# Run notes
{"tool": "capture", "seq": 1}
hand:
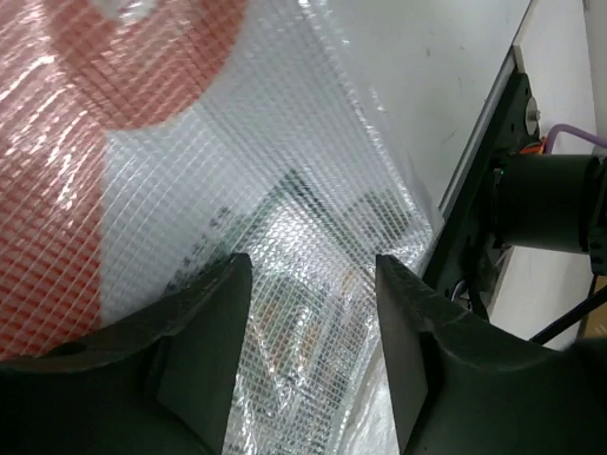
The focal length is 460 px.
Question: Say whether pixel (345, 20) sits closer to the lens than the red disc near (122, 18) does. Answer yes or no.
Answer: no

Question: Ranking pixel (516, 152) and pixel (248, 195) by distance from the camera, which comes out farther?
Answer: pixel (516, 152)

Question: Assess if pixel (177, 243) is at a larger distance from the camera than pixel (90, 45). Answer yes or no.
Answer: yes

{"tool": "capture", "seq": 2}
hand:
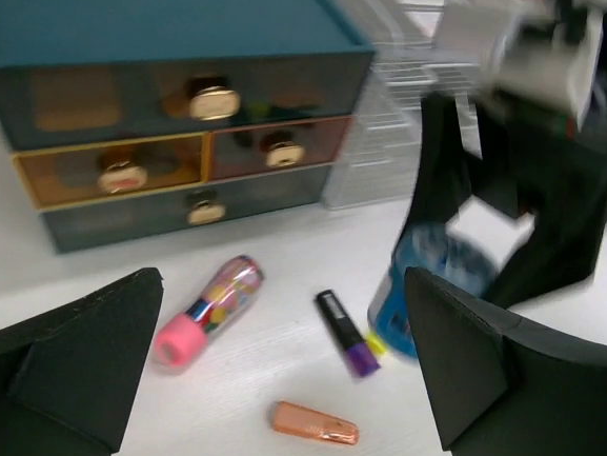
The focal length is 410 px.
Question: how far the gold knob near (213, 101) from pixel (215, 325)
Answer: 21.8 cm

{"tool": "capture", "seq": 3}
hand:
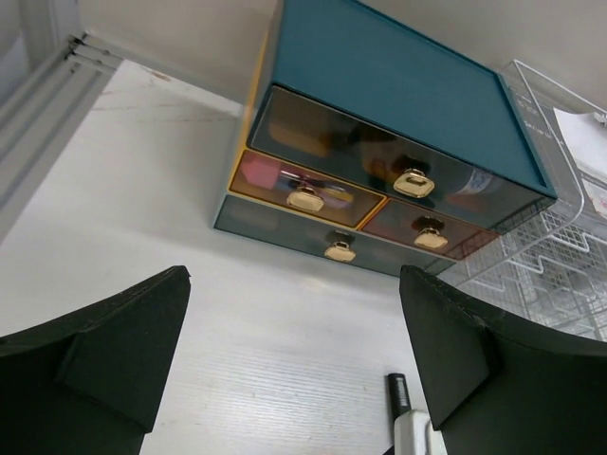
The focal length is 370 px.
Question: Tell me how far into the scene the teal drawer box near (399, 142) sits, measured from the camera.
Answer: 33.4 cm

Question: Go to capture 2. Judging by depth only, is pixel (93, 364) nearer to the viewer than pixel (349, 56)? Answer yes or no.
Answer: yes

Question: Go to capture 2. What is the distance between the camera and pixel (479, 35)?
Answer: 18.3 cm

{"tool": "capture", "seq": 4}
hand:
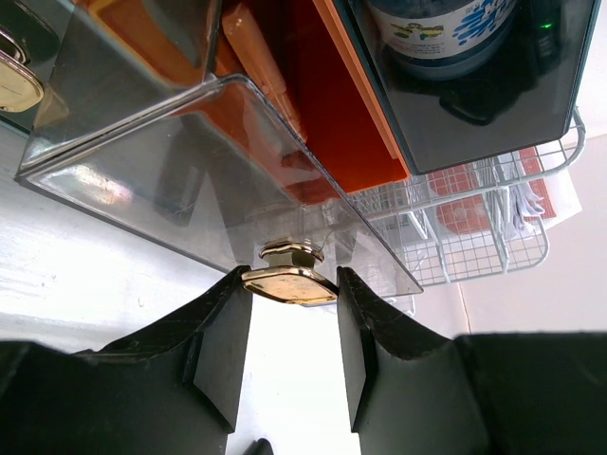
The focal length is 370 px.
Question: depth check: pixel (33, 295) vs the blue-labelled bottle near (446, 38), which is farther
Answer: pixel (33, 295)

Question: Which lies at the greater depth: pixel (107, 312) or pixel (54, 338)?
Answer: pixel (107, 312)

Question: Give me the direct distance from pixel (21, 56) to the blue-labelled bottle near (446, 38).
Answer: 15.5 cm

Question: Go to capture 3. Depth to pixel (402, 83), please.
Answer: 38.6 cm

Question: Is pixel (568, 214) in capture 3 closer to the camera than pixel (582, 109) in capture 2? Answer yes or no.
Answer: no

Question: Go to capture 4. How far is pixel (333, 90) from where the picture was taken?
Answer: 23.7 cm

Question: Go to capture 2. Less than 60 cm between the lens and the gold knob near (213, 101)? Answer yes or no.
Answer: yes

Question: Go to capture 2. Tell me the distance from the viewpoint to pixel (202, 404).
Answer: 38.8 cm

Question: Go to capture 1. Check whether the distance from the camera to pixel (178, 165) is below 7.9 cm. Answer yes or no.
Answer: no

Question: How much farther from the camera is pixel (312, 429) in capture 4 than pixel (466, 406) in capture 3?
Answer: 27.4 cm

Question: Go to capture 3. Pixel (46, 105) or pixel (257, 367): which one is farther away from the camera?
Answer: pixel (46, 105)

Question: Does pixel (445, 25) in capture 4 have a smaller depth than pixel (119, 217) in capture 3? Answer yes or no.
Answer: yes

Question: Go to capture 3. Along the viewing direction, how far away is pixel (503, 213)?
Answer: 40.2 cm

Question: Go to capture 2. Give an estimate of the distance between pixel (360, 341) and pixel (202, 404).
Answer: 17.5 cm

